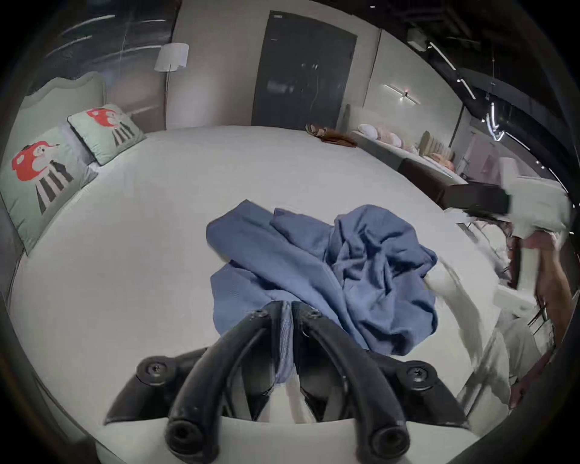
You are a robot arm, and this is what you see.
Relative to the camera, the spot at pixel column 199, row 120 sits at a depth of 1.99 m.
The camera sees the spot at pixel column 180, row 250 at a depth of 0.21 m.
In this image, the depth of the spot at pixel column 337, row 338 is roughly 0.07 m.
